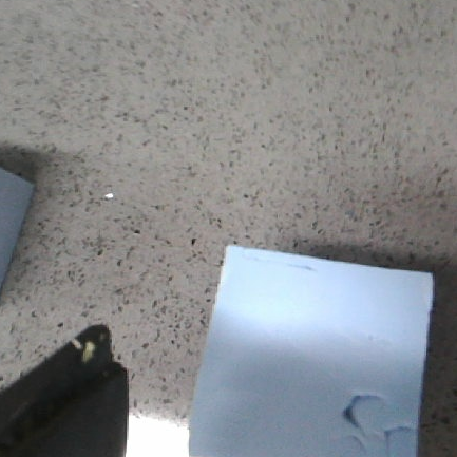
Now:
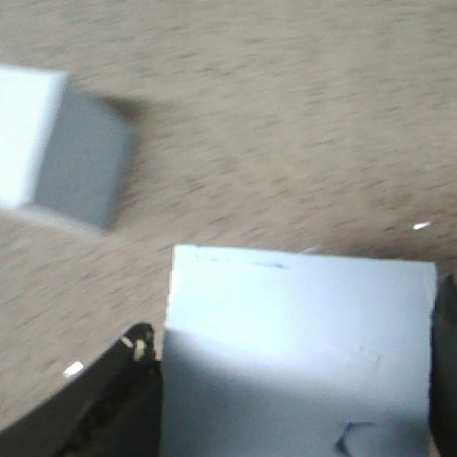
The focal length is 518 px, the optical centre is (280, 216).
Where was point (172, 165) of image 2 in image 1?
[77, 223]
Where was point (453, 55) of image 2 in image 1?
[389, 98]
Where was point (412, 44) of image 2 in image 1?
[345, 87]
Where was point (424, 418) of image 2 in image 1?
on the gripper
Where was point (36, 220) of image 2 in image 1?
out of view
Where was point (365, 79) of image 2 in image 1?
[294, 125]
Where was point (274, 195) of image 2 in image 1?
[191, 258]
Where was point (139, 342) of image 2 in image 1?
on the gripper
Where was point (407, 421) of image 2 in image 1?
moved
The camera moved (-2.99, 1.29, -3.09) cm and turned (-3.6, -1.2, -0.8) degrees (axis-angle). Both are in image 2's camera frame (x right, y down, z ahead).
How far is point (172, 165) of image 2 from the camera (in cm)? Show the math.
In image 1: (77, 223)
Lens distortion: small
Without the rotation = (77, 223) rotated by (3.6, 1.2, 0.8) degrees = (89, 188)
Shift in x = 89 - 172 = -83 px
Pixels from centre = 89 - 280 = -191 px
Depth = (focal length · move right - pixels from centre · move ahead) / shift = (518 · (-2.99) - (-191) · (-3.09)) / (-83) = (-1548.82 - 590.19) / (-83) = -2139.01 / (-83) = 25.8 cm
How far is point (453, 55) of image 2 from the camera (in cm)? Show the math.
In image 1: (389, 98)
Lens distortion: small
Without the rotation = (389, 98) rotated by (3.6, 1.2, 0.8) degrees = (404, 64)
Shift in x = 404 - 453 = -49 px
Pixels from centre = 404 - 280 = 124 px
Depth = (focal length · move right - pixels from centre · move ahead) / shift = (518 · (-2.99) - 124 · (-3.09)) / (-49) = (-1548.82 - (-383.16)) / (-49) = -1165.66 / (-49) = 23.8 cm
